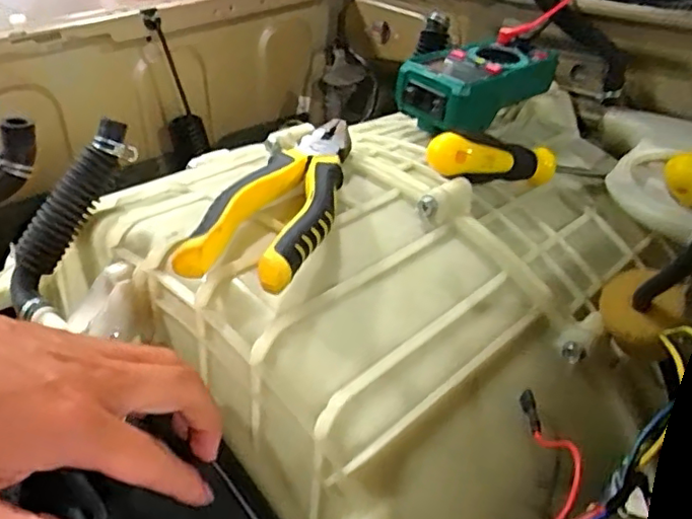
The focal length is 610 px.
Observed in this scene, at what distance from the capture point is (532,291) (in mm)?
348

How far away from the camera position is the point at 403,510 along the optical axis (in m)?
0.249

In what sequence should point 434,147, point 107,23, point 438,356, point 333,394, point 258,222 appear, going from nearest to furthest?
point 333,394, point 438,356, point 258,222, point 434,147, point 107,23

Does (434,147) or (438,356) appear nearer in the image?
(438,356)

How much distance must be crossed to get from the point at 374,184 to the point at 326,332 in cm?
13.1

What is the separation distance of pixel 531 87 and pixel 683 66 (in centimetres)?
15.6

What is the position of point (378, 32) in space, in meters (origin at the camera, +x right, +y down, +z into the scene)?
(0.037, -0.255, 0.687)

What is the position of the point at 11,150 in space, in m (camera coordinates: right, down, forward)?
(-0.164, -0.053, 0.300)

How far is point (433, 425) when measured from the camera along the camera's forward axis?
0.891 ft

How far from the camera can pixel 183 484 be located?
26.6 centimetres

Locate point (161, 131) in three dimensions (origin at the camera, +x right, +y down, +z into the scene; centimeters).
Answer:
(-18.7, -13.0, 62.1)

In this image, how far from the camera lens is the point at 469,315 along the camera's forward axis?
0.320 m

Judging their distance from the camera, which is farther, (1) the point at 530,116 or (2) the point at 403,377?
(1) the point at 530,116

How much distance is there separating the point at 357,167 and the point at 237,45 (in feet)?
1.241

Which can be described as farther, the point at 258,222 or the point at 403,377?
the point at 258,222

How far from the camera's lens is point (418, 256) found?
336 millimetres

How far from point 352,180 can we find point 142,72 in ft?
1.005

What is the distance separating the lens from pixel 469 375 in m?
0.297

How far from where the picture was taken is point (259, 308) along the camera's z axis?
0.287 m

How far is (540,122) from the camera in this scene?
0.521 metres

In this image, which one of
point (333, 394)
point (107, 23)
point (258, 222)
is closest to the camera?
point (333, 394)

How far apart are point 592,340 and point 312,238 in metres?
0.161

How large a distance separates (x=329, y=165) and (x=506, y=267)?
4.62 inches
